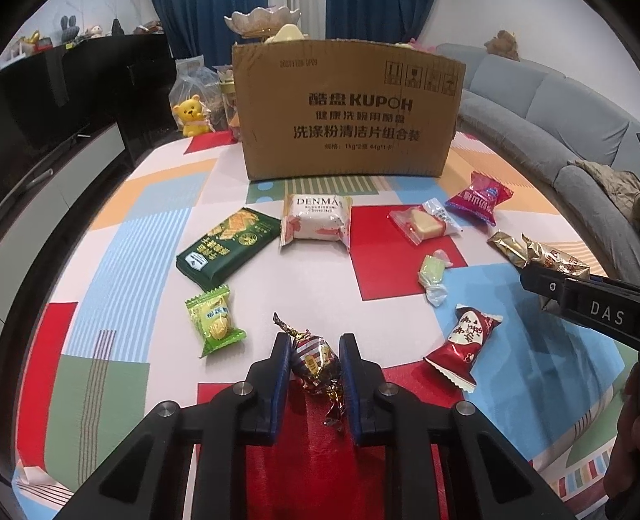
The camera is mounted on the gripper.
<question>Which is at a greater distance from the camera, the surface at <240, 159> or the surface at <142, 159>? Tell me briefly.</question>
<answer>I'd go with the surface at <142, 159>.</answer>
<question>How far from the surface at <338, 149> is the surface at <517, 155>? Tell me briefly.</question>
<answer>973 millimeters</answer>
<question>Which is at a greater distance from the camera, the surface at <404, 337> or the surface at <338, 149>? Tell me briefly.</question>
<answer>The surface at <338, 149>, I'd say.</answer>
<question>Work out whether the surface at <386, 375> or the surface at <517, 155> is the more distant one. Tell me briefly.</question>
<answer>I think the surface at <517, 155>.</answer>
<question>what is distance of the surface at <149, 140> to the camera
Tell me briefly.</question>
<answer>I'd say 1615 millimeters.</answer>
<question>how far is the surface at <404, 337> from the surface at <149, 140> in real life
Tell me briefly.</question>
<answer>My estimate is 2326 millimeters.</answer>
